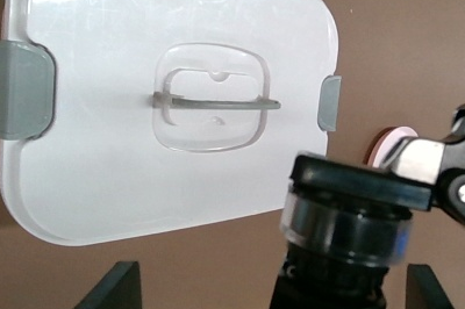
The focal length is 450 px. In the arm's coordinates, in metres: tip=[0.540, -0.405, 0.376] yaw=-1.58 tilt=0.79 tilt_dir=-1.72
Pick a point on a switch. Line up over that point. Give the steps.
Switch: at (344, 275)
Where the gripper would land: (64, 167)
Gap right in the image ≈ 0.036 m
Gap up in the image ≈ -0.009 m
Image right, in the arm's axes = (cos(yaw), sin(yaw)) = (cos(-1.58), sin(-1.58)) = (-0.009, -1.000)
Image up, in the arm's axes = (-sin(yaw), cos(yaw)) = (1.000, -0.009)
Move = gap right * image right + gap up * image up = 0.036 * (-0.009, -1.000) + (-0.009) * (1.000, -0.009) = (-0.009, -0.036) m
Goal = tip + move = (0.540, -0.405) + (-0.009, -0.036) = (0.531, -0.441) m
Distance to move = sqrt((-0.009)^2 + (-0.036)^2) = 0.037 m
Already lined up (within 0.02 m)? 0.037 >= 0.02, so no
